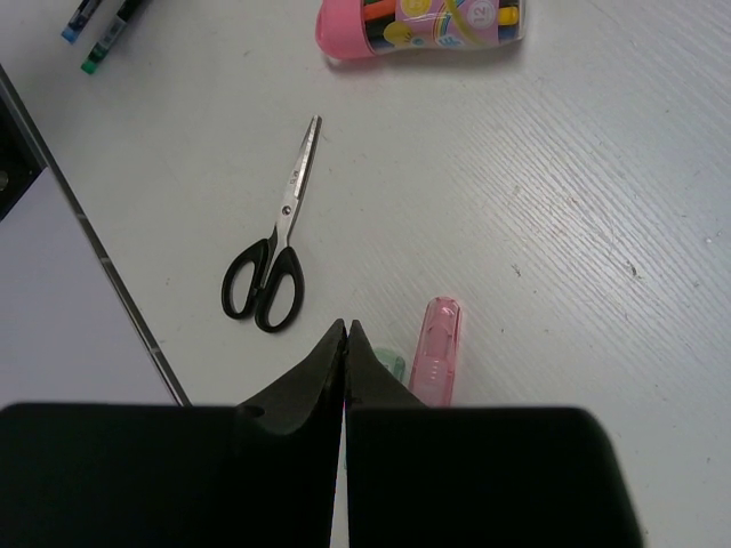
How far off is the scissors from the hand's fingertips? [centimetres] 18.7 centimeters
